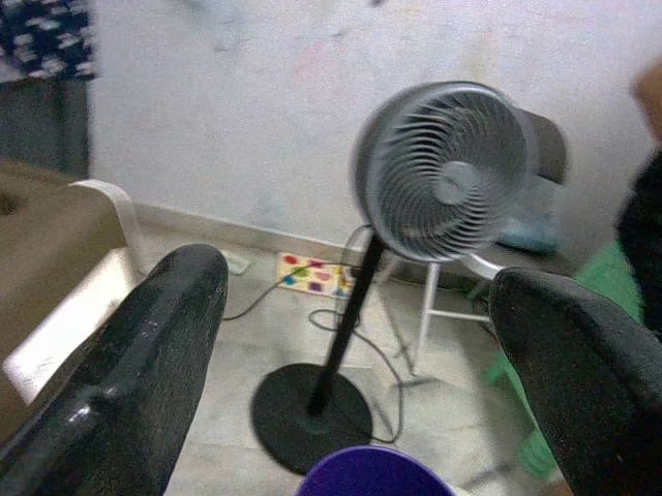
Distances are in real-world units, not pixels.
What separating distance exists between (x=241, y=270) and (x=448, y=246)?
0.82m

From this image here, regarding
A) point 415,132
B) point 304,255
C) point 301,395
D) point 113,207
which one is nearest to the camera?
point 113,207

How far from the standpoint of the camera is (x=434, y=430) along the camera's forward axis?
3.371 feet

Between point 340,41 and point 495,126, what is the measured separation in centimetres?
73.6

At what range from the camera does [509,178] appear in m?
0.60

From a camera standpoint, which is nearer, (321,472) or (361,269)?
(321,472)

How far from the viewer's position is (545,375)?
80 mm

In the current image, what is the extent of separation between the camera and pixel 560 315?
7.6 centimetres

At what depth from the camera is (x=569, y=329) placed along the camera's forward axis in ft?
0.24

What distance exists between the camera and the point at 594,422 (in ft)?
0.22

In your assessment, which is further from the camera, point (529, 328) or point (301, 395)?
point (301, 395)

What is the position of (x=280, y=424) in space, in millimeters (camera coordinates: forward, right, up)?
(905, -112, -379)

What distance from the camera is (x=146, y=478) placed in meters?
0.07

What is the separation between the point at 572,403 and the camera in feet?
0.23

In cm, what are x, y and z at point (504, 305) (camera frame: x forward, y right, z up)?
(9.9, 4.0, -1.3)

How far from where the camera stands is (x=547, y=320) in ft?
0.26

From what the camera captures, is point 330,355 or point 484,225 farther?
point 330,355

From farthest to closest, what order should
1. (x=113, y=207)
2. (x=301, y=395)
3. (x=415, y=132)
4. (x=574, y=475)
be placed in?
(x=301, y=395) > (x=415, y=132) > (x=113, y=207) > (x=574, y=475)

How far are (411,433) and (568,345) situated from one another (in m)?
1.03

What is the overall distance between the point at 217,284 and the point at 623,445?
0.08 metres

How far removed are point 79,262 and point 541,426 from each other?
24.8 cm

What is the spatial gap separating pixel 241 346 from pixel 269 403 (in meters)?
0.18

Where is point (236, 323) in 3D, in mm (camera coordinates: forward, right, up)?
(1124, -257, -202)
